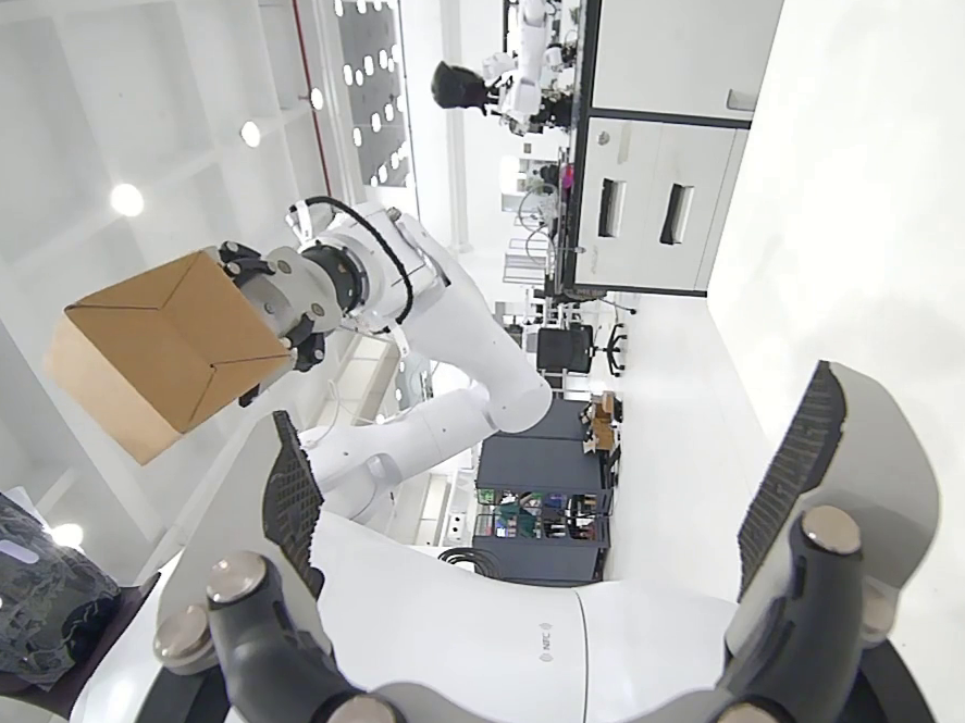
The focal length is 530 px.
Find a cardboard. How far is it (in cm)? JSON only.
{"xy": [156, 351], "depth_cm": 27.3}
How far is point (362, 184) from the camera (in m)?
6.381
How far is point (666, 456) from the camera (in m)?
3.317
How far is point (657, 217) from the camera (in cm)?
103.3
